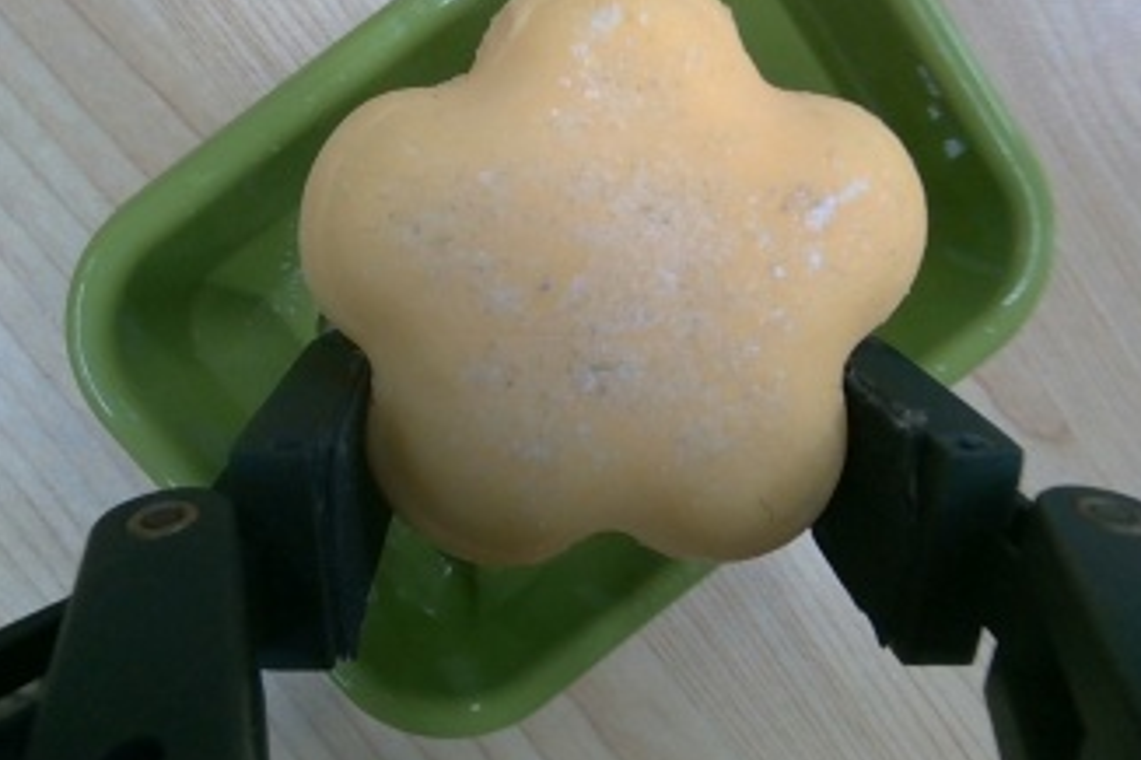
For horizontal centring in the image, the green dish seen at (190, 306) has to move to the right.
the yellow soap is the destination; in depth from the camera, the green dish seen at (190, 306) goes closer
compared to the green dish seen at (190, 306), the yellow soap is more to the right in this shot.
